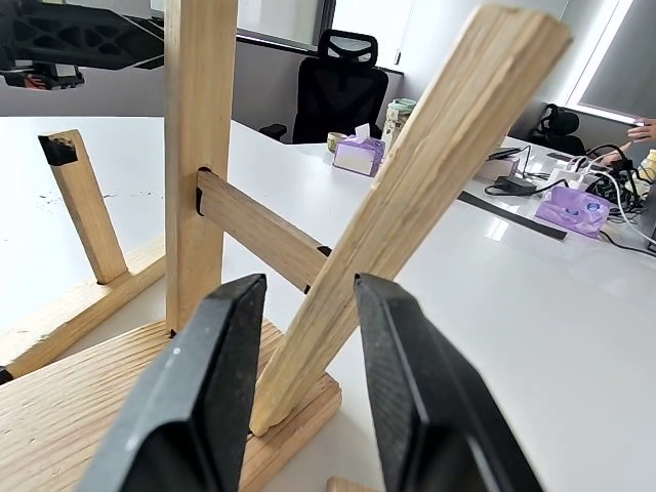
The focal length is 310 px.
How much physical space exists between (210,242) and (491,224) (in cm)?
53.3

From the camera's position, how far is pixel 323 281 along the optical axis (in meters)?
0.123

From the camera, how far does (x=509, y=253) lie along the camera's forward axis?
48.1 centimetres

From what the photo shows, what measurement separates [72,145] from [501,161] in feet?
3.033

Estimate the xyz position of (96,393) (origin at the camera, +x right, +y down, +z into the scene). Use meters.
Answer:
(-0.126, 0.072, 0.174)

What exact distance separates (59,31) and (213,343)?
0.194 meters

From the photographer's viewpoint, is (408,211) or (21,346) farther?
(21,346)

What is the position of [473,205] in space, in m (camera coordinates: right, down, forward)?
(0.313, -0.122, 0.647)

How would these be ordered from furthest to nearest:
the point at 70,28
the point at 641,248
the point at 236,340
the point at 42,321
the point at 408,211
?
the point at 641,248 → the point at 42,321 → the point at 70,28 → the point at 408,211 → the point at 236,340

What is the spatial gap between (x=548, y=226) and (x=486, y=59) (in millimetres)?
687

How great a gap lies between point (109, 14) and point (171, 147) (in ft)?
0.228

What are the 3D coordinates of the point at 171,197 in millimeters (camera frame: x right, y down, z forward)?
(-86, -38, 178)

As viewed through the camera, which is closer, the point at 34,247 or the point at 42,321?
the point at 42,321

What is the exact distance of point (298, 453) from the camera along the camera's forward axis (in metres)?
0.193

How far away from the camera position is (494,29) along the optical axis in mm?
74

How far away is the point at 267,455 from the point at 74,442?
95 mm

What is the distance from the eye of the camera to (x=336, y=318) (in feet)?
0.414

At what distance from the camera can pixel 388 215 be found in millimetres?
101

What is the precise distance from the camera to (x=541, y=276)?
0.437 metres

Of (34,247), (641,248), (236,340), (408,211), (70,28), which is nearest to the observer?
(236,340)

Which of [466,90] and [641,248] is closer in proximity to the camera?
[466,90]

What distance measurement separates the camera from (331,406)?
202 millimetres

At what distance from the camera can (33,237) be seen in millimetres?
319
